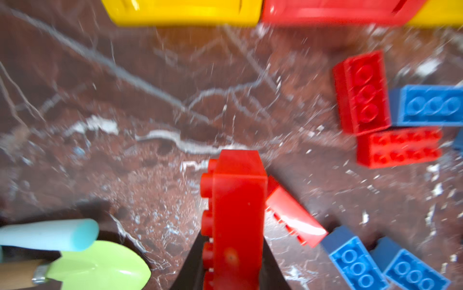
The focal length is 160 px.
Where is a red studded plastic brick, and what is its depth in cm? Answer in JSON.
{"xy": [360, 83], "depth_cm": 14.7}
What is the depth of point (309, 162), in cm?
17.4
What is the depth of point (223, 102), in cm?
16.6
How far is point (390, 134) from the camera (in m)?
0.15
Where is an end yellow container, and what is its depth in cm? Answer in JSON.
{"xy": [129, 12], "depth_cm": 12.6}
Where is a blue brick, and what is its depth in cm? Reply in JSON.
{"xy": [349, 256], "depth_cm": 16.4}
